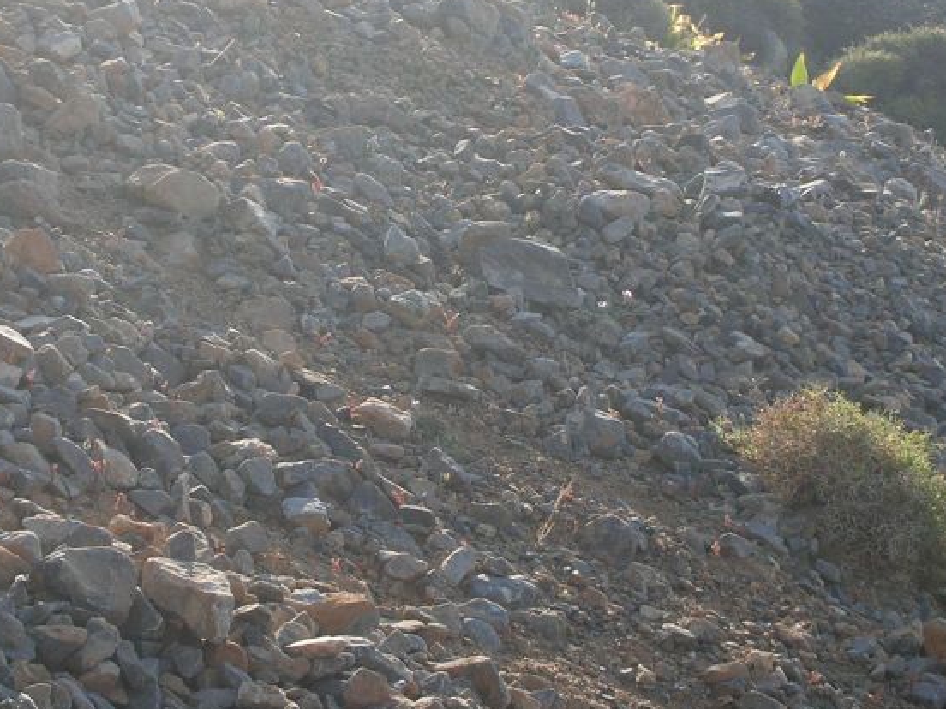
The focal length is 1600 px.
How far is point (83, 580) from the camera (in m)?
4.285
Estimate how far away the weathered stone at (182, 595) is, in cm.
432.8
